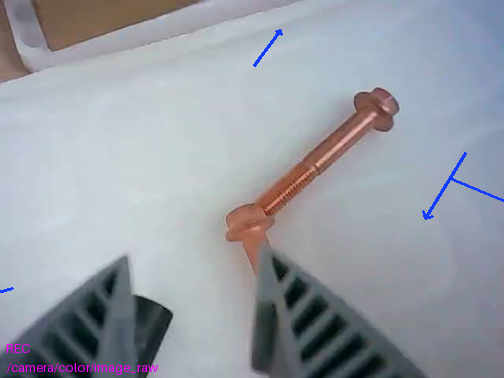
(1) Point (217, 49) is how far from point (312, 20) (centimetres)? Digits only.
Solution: 6.6
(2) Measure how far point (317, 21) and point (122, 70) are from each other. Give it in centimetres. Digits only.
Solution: 14.0
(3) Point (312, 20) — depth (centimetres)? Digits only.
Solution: 23.9
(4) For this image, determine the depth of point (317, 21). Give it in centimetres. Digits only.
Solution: 23.9
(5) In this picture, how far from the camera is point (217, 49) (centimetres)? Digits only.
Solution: 24.9
